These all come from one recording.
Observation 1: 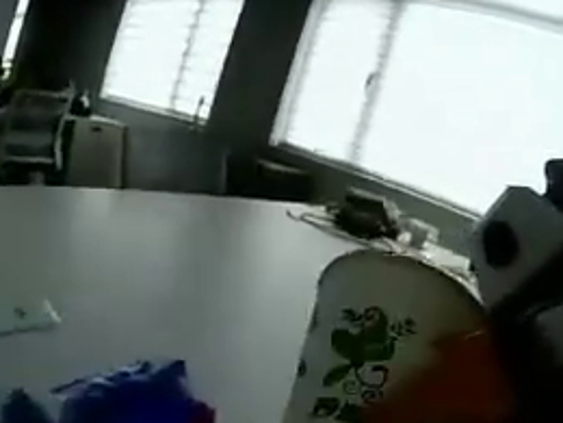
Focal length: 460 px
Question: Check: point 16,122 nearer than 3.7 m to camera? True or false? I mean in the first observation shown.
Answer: true

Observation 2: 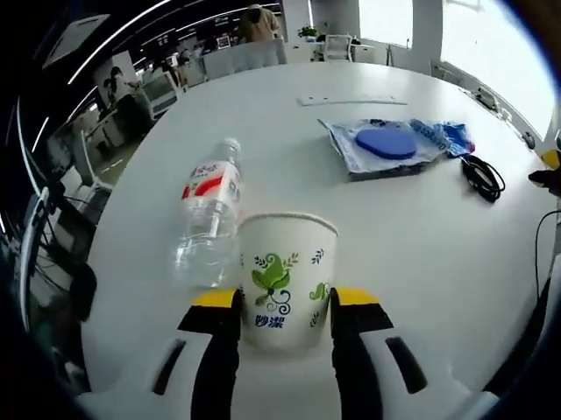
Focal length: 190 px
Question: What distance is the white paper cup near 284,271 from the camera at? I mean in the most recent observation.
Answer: 0.09 m

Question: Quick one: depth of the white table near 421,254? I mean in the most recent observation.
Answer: 0.14 m

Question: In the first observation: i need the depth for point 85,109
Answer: 3.23 m

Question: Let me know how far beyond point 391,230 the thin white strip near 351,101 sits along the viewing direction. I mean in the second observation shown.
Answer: 0.18 m

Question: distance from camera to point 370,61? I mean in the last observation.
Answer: 2.17 m

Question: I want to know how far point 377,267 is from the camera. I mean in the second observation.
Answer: 0.15 m

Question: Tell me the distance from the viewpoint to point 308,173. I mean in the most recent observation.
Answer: 0.22 m

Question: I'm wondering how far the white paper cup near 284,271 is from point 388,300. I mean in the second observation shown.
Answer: 0.11 m

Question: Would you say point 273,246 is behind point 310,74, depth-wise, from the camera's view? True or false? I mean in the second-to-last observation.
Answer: false

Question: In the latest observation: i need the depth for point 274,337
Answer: 0.08 m

